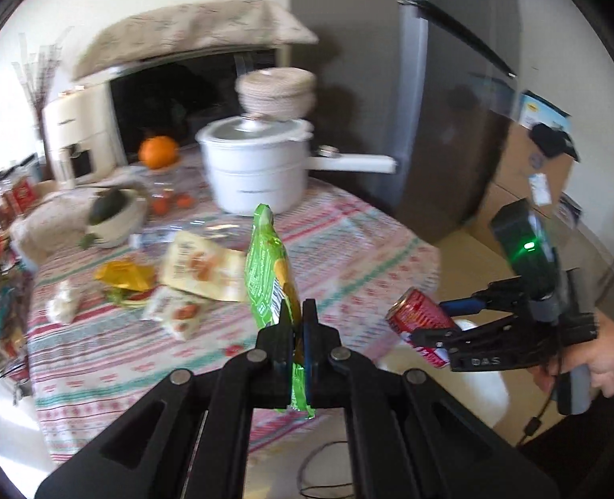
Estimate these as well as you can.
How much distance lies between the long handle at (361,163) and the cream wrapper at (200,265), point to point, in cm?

~39.6 cm.

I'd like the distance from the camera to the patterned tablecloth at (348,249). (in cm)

~45.0 cm.

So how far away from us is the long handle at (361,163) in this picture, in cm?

~51.9 cm.

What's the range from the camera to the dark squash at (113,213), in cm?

~40.7 cm.

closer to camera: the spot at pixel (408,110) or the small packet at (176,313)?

The small packet at (176,313).

